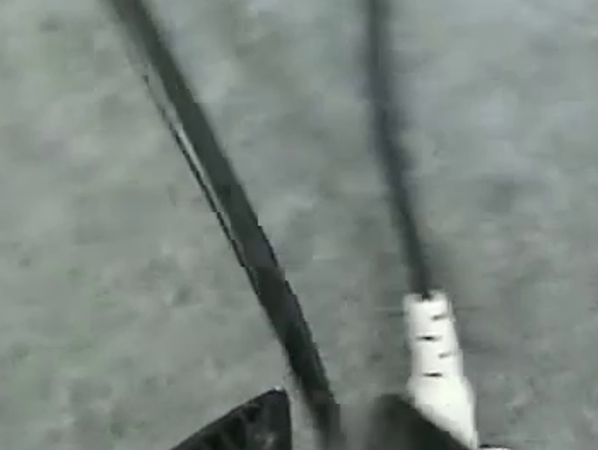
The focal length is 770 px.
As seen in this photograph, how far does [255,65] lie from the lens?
0.506 feet

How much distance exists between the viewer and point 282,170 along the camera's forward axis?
6.31 inches

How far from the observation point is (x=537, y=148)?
16.6cm

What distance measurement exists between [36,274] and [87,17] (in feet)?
0.168

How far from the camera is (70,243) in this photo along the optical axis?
0.521 ft

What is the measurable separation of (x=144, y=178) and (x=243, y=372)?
0.048 m

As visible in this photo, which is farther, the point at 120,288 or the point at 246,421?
the point at 120,288

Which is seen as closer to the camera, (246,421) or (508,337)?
(246,421)

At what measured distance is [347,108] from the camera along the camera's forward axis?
6.26 inches

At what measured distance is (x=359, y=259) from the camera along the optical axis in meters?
0.167

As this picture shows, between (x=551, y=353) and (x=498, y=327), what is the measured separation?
0.051 feet

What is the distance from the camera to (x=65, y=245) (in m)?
0.159

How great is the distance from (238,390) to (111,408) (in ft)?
0.090

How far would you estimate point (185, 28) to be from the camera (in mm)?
151

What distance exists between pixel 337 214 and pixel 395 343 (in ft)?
0.108

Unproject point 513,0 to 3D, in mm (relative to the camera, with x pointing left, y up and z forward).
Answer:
(-43, 44, 157)

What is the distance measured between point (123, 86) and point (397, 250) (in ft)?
0.214

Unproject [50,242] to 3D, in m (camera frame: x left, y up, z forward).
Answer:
(0.050, -0.004, 0.158)

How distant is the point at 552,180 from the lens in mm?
169

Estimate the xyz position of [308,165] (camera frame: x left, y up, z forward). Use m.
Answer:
(-0.002, 0.012, 0.161)

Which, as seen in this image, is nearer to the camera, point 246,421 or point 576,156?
point 246,421
